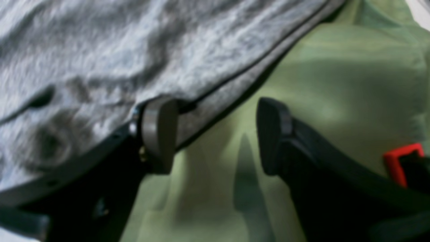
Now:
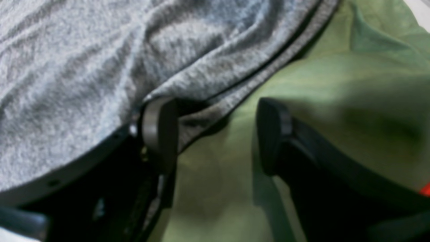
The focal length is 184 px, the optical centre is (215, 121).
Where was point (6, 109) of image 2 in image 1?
[32, 20]
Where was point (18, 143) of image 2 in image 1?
[38, 54]
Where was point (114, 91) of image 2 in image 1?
[140, 21]
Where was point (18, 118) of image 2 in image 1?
[43, 31]
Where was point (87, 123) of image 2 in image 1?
[109, 47]
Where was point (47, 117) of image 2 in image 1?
[71, 35]
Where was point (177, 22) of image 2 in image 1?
out of view
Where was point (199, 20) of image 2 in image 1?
out of view
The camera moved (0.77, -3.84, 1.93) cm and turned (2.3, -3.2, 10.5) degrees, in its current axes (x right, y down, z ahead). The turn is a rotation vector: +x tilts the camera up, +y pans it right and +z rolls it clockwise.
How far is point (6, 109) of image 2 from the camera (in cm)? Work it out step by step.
Match in image 1: (32, 20)
Lens distortion: too large to triangulate
Estimated depth ≈ 13.4 cm
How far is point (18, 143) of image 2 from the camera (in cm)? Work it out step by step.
Match in image 1: (38, 54)
Lens distortion: small
With the camera's turn undone = (38, 54) rotated by (-2.3, 3.2, -10.5) degrees = (51, 96)
Shift in y = 96 − 143 = -47 px
Pixels from centre = 96 − 121 = -25 px
Depth = (focal length × move down − pixels from centre × move ahead) / shift = (184 × (-3.84) − (-25) × 1.93) / (-47) = (-706.56 − (-48.25)) / (-47) = -658.31 / (-47) = 14.0 cm
